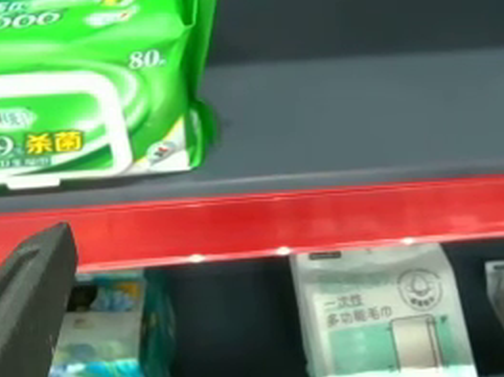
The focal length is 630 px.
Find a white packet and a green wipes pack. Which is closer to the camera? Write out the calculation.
White packet: pixel (389, 353), depth ≈ 68.6 cm
Green wipes pack: pixel (6, 64), depth ≈ 30.1 cm
Comparison: 30.1 < 68.6
Closer to the camera: green wipes pack
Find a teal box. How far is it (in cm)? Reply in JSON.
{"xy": [106, 372], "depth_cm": 56.5}
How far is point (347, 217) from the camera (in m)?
0.376
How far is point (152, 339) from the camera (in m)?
0.630
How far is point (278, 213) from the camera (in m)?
0.372
